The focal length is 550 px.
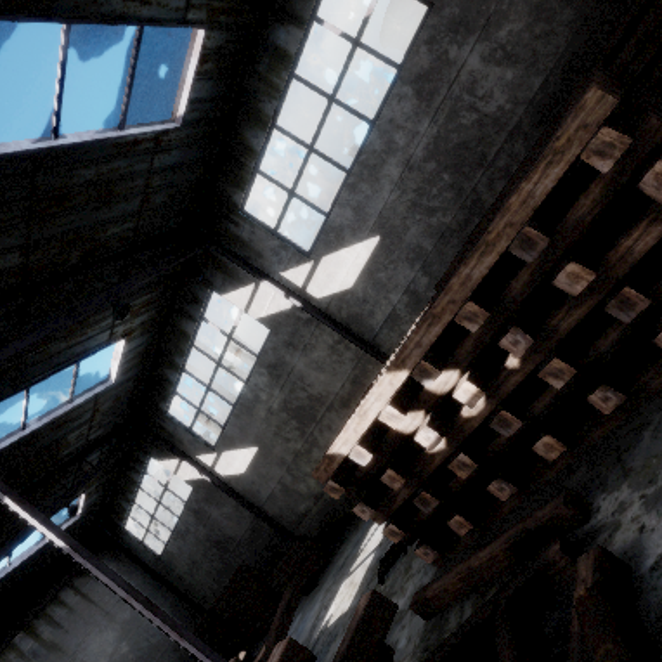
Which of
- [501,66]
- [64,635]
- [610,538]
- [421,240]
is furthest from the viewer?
[64,635]

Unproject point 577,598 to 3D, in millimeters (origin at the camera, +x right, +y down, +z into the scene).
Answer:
(1517, 1665, 3512)

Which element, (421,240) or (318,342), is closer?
(421,240)

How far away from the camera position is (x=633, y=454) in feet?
15.7

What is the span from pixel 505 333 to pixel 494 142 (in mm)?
6458

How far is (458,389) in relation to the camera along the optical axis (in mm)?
5633

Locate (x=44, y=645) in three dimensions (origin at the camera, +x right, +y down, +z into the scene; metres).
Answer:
(-10.67, 11.69, 19.45)

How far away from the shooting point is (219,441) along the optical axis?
17.4m

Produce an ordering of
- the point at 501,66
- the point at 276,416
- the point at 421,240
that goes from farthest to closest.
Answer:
the point at 276,416
the point at 421,240
the point at 501,66

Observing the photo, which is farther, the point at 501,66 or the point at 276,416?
the point at 276,416

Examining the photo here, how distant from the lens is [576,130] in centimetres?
440

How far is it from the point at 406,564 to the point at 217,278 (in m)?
8.77

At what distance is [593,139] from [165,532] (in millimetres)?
44725

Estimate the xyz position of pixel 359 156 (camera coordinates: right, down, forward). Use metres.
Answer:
(0.55, -3.56, 11.61)

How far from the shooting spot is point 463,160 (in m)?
10.9

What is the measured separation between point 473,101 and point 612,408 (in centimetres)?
713

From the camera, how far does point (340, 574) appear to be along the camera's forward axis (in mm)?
12982

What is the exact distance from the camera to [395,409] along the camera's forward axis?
603 centimetres

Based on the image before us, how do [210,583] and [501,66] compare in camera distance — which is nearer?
[501,66]

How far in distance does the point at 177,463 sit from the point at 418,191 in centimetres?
1270

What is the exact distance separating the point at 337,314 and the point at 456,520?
7.69m

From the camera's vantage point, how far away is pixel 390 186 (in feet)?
38.2

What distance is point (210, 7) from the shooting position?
9.87 meters
